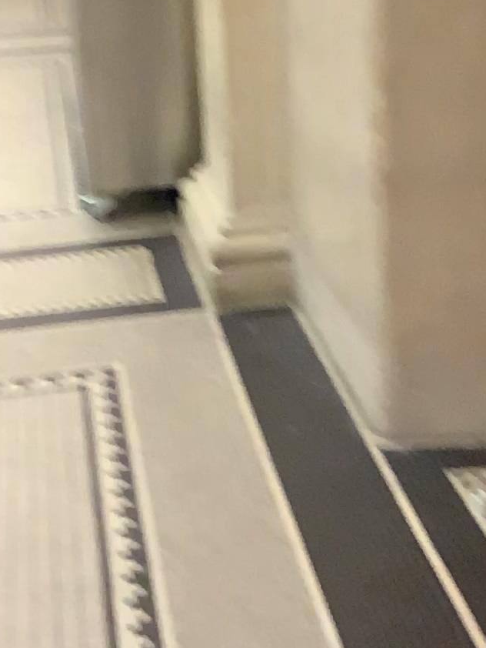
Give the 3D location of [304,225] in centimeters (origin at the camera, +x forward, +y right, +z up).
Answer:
(343, 17, 28)

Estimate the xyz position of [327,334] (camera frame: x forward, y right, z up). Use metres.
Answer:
(3.38, 0.23, -0.03)

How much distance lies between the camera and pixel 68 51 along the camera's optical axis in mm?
4288

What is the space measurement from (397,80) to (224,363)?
1.11 meters

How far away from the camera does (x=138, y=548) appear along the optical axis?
2.65 m

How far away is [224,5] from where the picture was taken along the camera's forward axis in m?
3.75

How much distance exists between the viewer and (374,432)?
9.97ft

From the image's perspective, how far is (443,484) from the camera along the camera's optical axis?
9.31ft

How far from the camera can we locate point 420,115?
8.75ft

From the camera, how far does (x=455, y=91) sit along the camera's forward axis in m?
2.65

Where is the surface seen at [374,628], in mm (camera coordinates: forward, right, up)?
(2385, 245, -563)

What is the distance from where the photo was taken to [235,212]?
387 cm

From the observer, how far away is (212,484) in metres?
2.88
